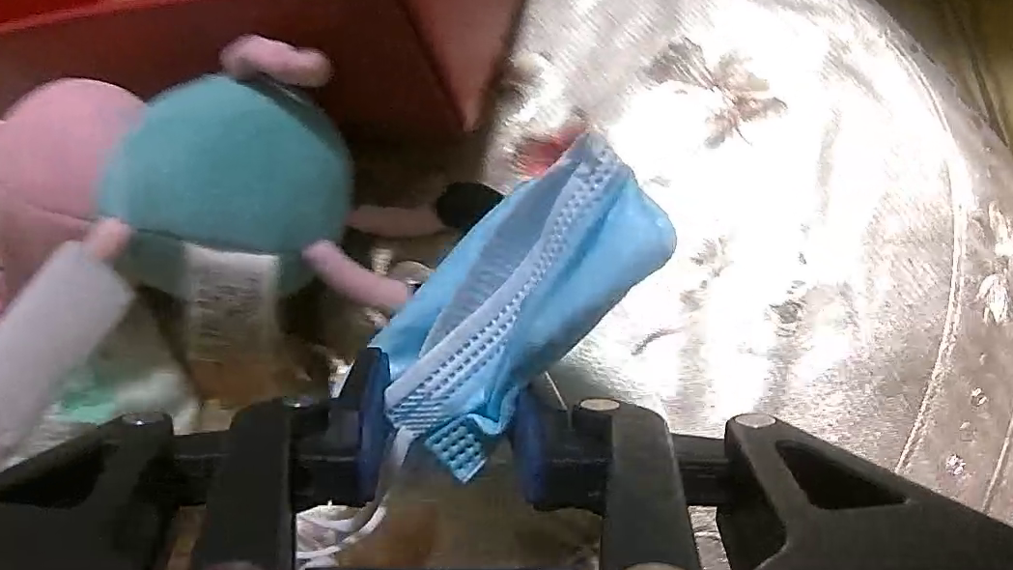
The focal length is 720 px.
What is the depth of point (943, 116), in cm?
19.3
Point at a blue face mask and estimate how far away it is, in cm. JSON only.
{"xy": [551, 261], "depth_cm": 11.6}
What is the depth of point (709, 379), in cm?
18.3
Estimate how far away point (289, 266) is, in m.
0.199
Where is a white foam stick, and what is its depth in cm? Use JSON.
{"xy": [74, 299], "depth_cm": 13.6}
